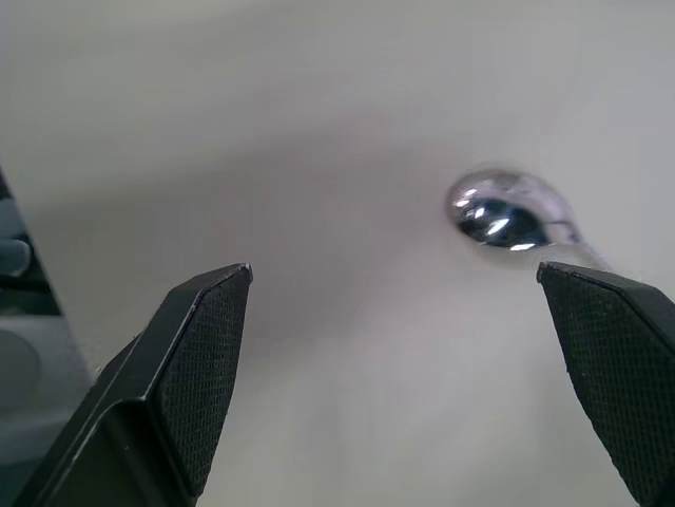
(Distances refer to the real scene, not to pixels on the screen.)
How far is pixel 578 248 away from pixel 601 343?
0.120 m

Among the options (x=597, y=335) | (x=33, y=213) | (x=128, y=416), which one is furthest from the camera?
(x=33, y=213)

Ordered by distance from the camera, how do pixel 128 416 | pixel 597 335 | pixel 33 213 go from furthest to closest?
pixel 33 213 > pixel 597 335 > pixel 128 416

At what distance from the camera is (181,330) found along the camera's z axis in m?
0.067

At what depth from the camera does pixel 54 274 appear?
0.499 feet

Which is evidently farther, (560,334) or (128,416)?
(560,334)

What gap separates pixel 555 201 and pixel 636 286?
5.14 inches

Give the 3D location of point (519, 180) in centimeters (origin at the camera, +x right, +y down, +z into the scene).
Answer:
(8.8, -3.5, 19.5)

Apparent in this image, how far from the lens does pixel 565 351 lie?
9.1 centimetres

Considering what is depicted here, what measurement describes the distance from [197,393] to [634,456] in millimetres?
74

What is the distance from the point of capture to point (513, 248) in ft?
0.579

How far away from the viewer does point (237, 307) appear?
94 millimetres

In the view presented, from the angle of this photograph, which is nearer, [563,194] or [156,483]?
[156,483]

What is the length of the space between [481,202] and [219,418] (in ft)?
0.494

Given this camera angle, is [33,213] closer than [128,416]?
No

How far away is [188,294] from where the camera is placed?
0.252 feet

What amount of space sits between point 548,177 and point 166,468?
0.655 feet

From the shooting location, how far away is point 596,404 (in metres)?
0.079

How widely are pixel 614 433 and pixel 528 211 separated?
0.131m

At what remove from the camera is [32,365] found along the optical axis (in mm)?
319

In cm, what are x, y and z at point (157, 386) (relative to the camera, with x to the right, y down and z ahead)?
(-2.5, 1.9, 5.8)

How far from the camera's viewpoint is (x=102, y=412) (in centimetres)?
5.5

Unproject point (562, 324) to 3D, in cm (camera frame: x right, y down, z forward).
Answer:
(5.2, 1.6, 9.2)
